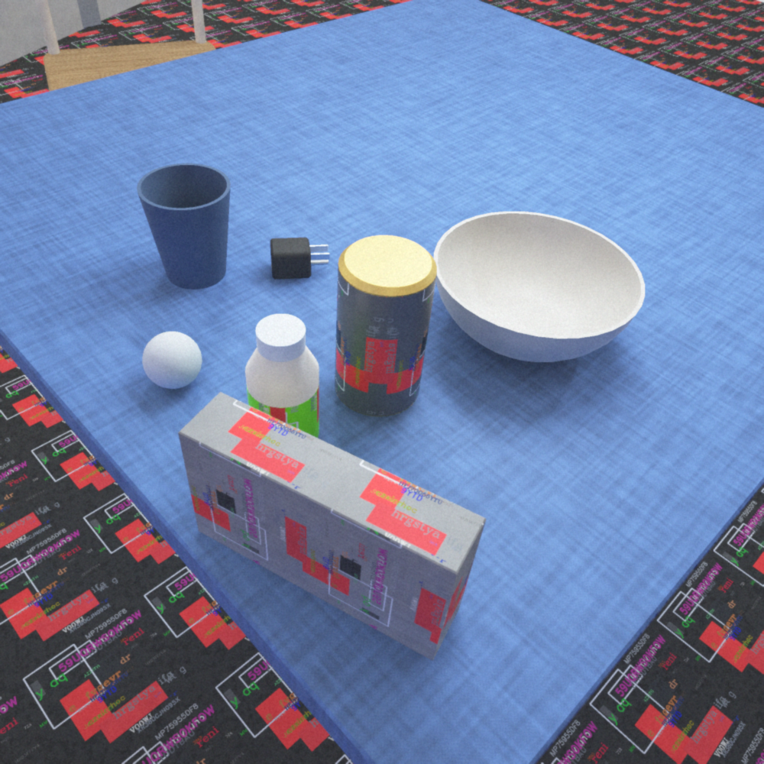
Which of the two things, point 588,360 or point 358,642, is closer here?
point 358,642

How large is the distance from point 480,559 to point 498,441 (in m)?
0.102

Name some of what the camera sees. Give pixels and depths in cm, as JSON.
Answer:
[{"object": "charger", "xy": [295, 257], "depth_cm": 62.6}, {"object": "ball", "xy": [172, 360], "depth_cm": 51.0}]

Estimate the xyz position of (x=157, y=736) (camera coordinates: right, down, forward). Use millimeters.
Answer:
(-356, 563, 1121)

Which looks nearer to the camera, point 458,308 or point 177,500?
point 177,500

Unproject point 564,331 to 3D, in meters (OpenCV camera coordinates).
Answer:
(0.158, -0.044, 0.612)

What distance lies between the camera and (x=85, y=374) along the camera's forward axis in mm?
543

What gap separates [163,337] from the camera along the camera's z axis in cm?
51.7

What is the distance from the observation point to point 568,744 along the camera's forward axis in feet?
3.791

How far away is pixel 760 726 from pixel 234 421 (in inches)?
47.97

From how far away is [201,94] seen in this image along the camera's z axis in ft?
2.964

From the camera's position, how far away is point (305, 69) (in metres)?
0.982

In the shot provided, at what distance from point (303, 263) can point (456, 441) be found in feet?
0.736

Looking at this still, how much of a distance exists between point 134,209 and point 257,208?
0.401 feet

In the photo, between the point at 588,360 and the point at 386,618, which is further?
the point at 588,360

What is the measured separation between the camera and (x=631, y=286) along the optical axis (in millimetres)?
586

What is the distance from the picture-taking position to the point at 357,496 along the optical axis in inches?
14.25

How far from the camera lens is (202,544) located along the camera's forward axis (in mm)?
446
